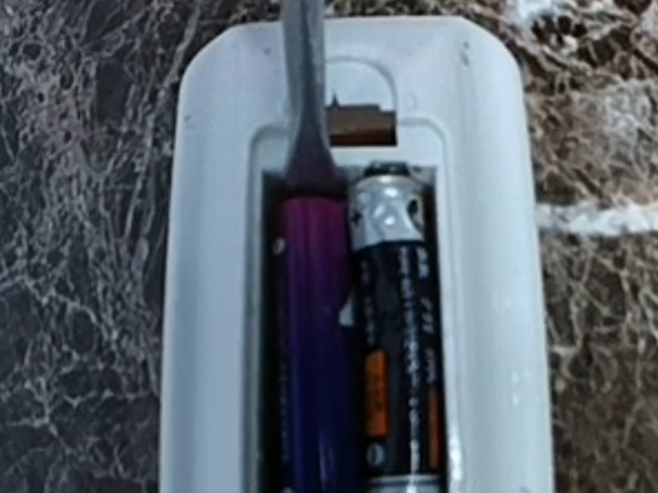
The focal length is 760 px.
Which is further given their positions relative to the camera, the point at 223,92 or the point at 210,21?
the point at 210,21

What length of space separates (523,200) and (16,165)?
0.11 m

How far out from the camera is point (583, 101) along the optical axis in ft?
0.37

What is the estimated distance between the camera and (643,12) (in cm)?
10.9

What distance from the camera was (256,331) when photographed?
8.9cm

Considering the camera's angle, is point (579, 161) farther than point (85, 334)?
No

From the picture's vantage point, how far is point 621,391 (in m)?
0.11

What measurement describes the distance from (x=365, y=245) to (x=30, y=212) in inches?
3.50

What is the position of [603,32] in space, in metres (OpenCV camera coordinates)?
(0.042, -0.034, 0.112)

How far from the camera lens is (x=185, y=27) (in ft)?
0.46

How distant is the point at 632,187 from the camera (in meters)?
0.11

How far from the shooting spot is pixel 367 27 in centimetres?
9.8

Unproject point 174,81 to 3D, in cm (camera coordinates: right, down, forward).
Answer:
(-2.9, -3.1, 13.9)

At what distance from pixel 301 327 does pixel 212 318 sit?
0.01 metres

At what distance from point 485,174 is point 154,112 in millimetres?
72

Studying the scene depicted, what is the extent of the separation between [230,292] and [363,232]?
17mm

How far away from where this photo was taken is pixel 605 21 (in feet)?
0.37

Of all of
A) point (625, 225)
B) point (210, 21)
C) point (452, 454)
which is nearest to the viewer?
point (452, 454)

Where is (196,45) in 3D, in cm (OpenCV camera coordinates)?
(-2.4, -3.8, 13.8)

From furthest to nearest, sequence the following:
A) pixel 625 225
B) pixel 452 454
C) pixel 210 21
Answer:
pixel 210 21 → pixel 625 225 → pixel 452 454

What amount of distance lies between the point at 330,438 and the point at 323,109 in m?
0.04

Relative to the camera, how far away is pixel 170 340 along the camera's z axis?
0.09 meters

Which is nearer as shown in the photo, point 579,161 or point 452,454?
point 452,454
